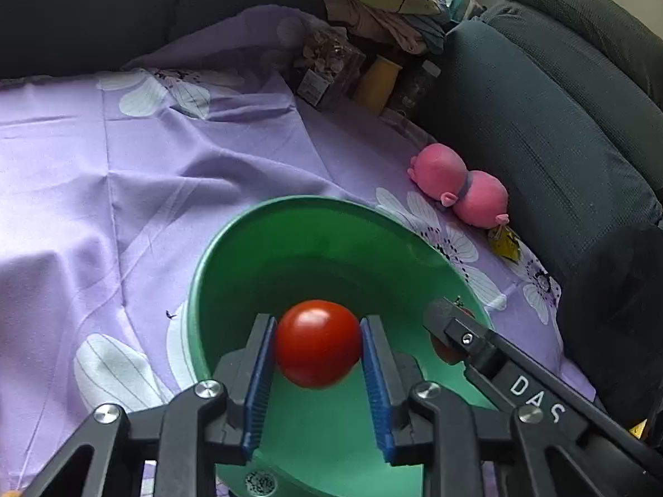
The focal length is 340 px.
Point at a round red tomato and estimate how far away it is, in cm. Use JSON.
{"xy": [318, 343], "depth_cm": 10.5}
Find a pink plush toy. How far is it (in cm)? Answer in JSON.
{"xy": [458, 192], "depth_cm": 49.4}
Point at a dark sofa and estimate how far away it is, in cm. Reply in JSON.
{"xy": [572, 142], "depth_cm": 53.1}
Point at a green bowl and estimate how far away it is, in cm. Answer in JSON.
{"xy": [299, 231], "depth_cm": 23.7}
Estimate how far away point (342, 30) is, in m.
0.514
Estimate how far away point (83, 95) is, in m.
0.316
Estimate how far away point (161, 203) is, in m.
0.261
